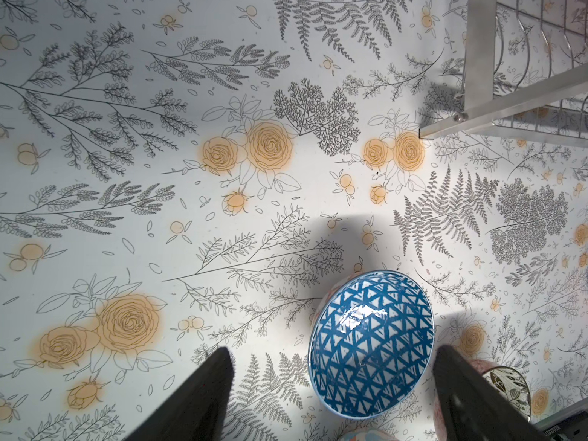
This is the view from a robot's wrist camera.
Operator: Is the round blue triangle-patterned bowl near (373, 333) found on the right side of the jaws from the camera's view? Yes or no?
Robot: Yes.
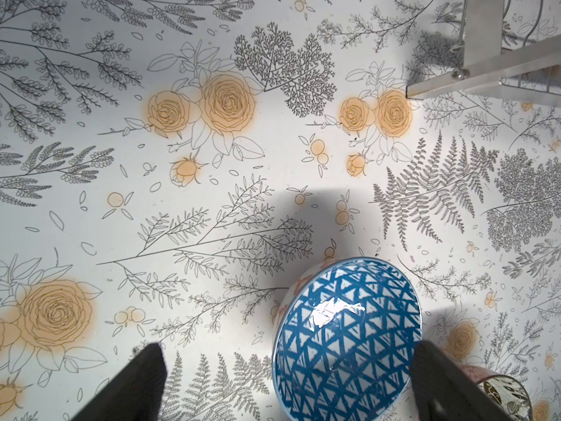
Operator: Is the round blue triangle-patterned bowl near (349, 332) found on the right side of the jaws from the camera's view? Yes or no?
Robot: Yes.
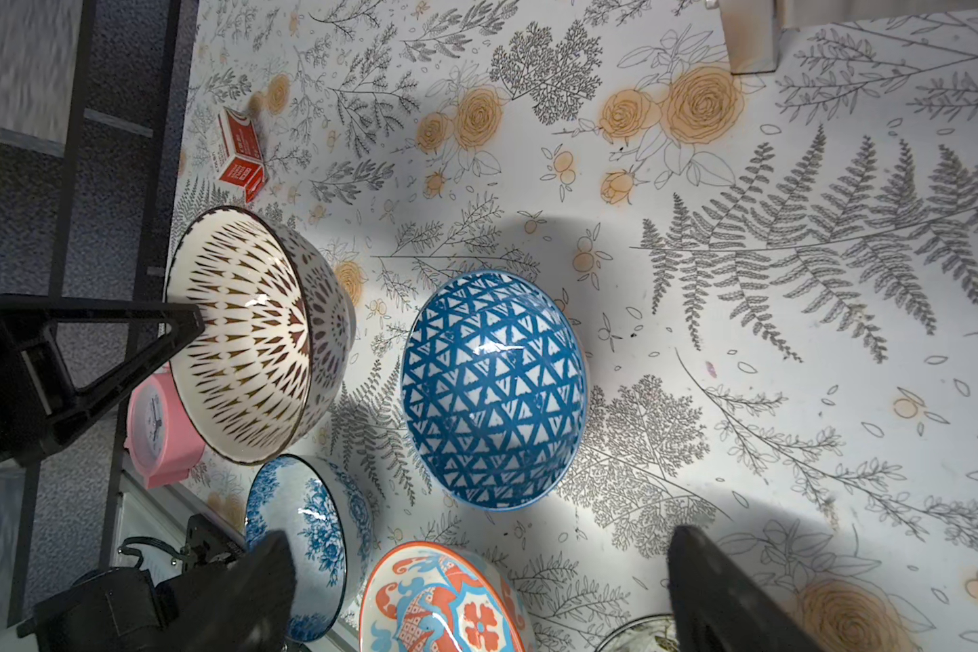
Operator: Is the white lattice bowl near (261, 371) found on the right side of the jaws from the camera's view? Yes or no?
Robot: No.
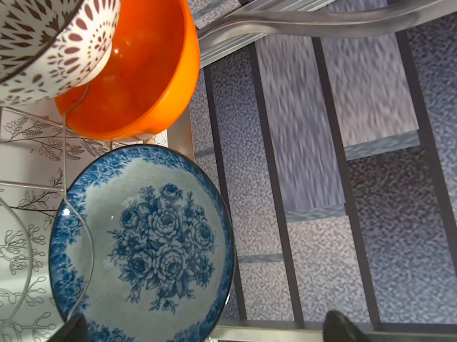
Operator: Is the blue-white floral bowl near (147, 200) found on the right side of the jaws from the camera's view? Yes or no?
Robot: No.
